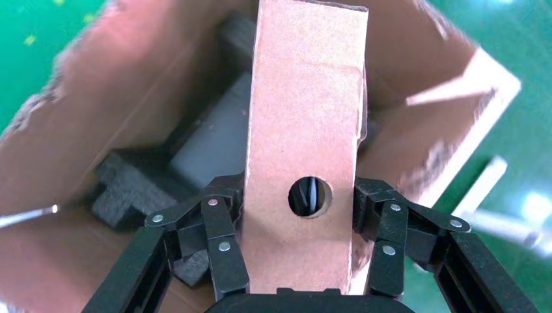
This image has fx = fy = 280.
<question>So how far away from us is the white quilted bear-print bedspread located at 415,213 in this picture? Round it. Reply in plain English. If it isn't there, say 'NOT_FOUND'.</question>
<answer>NOT_FOUND</answer>
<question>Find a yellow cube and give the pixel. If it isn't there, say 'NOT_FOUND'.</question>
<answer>NOT_FOUND</answer>
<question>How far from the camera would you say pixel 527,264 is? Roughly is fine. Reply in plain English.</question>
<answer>The picture puts pixel 527,264 at a depth of 520 mm.</answer>
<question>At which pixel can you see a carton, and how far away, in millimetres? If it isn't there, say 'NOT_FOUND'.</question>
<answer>98,111, 289 mm</answer>
